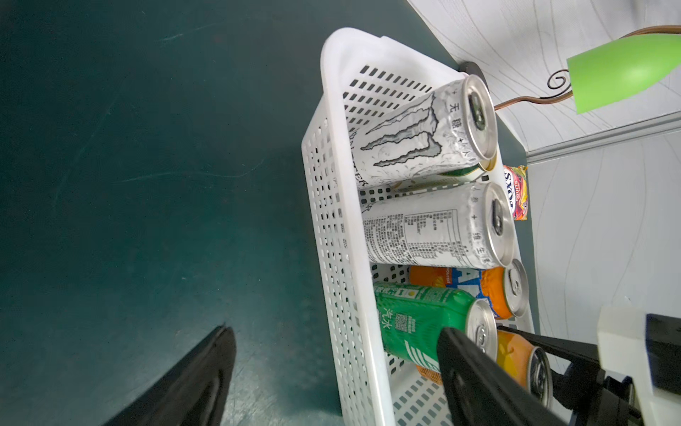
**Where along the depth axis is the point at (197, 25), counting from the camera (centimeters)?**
19.7

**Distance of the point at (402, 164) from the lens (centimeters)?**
18.1

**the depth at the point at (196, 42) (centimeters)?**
19.6

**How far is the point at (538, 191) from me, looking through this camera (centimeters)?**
74.6

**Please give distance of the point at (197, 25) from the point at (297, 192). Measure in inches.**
6.1

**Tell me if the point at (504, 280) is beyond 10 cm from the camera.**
Yes.

